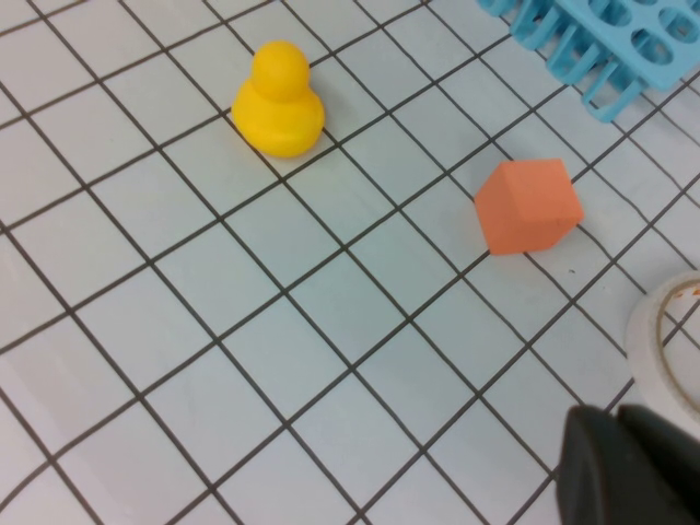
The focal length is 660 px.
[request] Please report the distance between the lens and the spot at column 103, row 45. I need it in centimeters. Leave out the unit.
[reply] 36.0
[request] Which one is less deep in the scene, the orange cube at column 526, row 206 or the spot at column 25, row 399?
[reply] spot at column 25, row 399
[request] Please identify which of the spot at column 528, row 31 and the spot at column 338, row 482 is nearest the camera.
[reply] spot at column 338, row 482
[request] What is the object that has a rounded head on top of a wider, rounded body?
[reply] It appears to be a toy duck.
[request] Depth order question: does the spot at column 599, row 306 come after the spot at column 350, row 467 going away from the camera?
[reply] yes
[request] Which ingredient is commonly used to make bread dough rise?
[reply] Yeast
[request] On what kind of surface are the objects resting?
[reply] On a white surface with a dark grid
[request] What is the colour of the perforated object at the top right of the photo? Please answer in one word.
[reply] Blue
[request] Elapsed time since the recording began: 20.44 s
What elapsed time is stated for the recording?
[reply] 20.44 s
